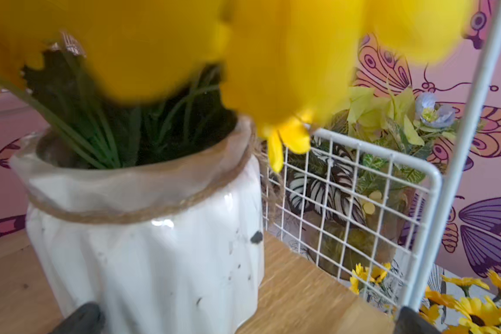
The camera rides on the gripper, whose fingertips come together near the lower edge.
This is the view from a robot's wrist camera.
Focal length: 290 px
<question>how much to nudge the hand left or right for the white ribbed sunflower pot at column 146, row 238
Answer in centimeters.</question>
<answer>left 2.9 centimeters</answer>
